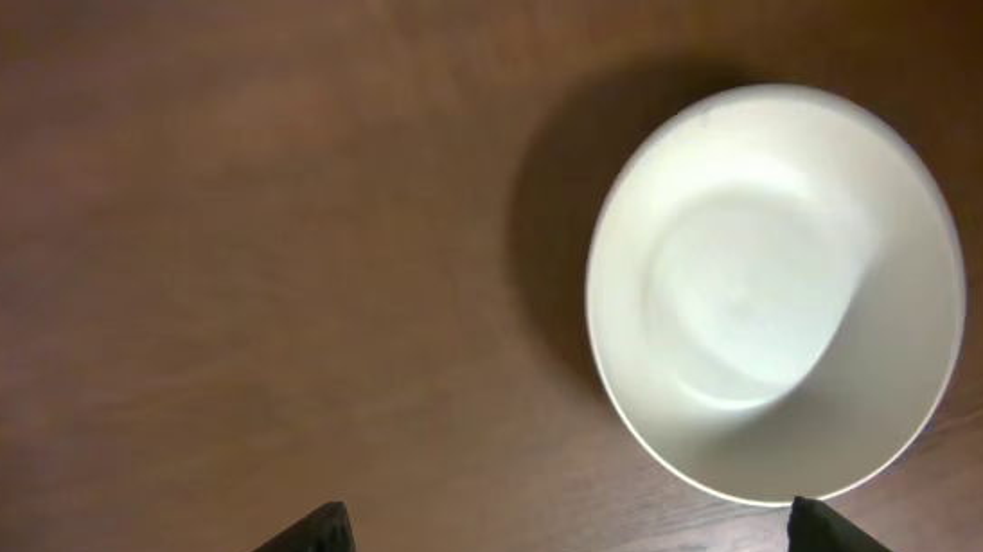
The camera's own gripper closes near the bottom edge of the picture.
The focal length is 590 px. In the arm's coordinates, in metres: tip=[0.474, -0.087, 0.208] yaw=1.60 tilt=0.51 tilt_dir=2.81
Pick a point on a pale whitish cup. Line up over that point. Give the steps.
Pale whitish cup: at (775, 281)
Where the gripper would land: (478, 405)
Error right in the image ≈ 0.171 m
Error up in the image ≈ 0.070 m
Image right, in the arm's axes = (cos(yaw), sin(yaw)) = (cos(1.60), sin(1.60)) = (-0.029, 1.000)
Image up, in the arm's axes = (-sin(yaw), cos(yaw)) = (-1.000, -0.029)
Move = error right × image right + error up × image up = 0.171 × (-0.029, 1.000) + 0.070 × (-1.000, -0.029) = (-0.075, 0.169) m
New position = tip + move = (0.474, -0.087) + (-0.075, 0.169) = (0.399, 0.082) m
Distance to move = √((-0.075)² + 0.169²) = 0.185 m
Lined up to begin with (within 0.02 m)? 0.185 ≥ 0.02, so no
